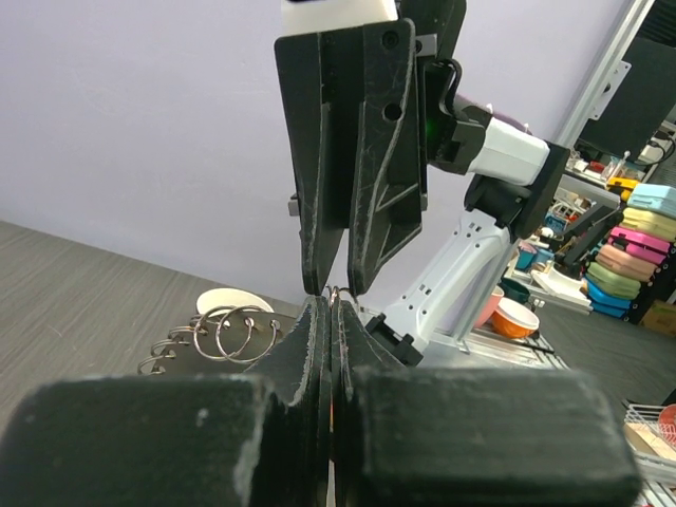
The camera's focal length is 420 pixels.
the spot at (x=561, y=34) range from camera - 671 mm
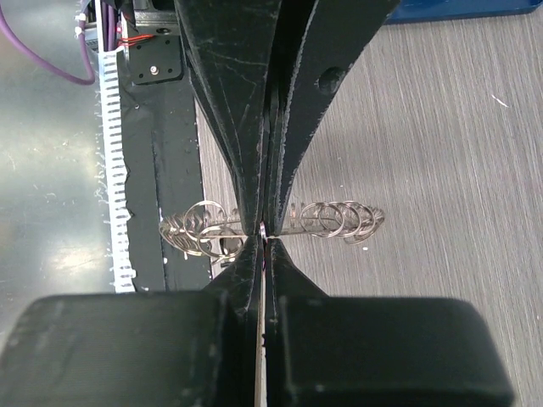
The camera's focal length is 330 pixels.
the spot at (x=414, y=200) range from camera - 393 mm
